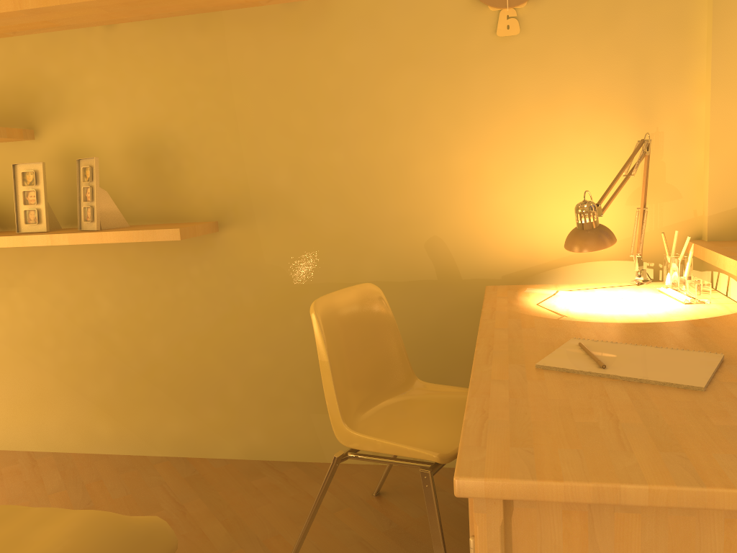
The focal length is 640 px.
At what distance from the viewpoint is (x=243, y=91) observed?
7.71 feet

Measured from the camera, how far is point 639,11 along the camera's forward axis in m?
2.04

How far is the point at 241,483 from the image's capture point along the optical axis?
7.88ft

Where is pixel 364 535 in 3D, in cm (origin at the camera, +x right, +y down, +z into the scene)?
(-1, 81, 201)

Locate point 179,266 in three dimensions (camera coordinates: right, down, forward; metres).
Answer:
(-0.75, -0.04, 2.52)

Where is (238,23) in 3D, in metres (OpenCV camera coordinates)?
(-0.47, -0.92, 2.31)

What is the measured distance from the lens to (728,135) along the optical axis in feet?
6.55

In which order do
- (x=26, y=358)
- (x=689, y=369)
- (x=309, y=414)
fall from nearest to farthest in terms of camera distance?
1. (x=689, y=369)
2. (x=309, y=414)
3. (x=26, y=358)

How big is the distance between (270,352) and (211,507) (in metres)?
0.60

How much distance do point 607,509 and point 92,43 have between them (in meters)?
2.42

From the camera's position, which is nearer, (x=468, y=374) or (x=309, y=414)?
(x=468, y=374)

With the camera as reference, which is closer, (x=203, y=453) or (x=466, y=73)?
(x=466, y=73)

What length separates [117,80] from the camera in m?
2.45

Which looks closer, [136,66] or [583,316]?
[583,316]

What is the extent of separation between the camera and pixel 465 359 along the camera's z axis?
92.4 inches

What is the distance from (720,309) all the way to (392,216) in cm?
110

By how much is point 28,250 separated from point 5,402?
700 millimetres

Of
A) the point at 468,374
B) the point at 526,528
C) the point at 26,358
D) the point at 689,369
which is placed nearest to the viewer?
the point at 526,528

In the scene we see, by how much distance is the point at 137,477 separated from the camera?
2508 millimetres

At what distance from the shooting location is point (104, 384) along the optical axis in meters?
2.69

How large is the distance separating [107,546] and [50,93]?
1888 mm

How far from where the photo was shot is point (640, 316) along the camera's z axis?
162 cm

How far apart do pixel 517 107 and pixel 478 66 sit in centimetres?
19
